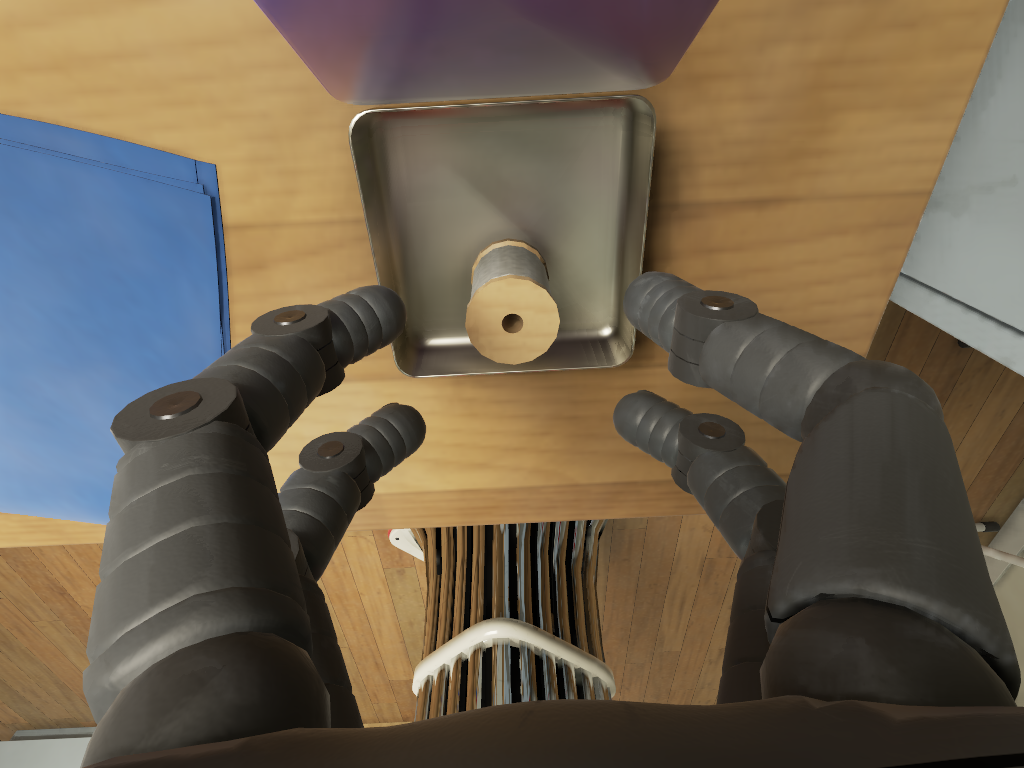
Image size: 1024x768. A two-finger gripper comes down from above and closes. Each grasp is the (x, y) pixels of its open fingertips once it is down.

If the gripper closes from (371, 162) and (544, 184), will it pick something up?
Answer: No

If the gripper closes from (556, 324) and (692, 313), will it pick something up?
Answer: No

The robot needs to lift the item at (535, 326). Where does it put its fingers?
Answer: [[440, 291], [581, 281]]

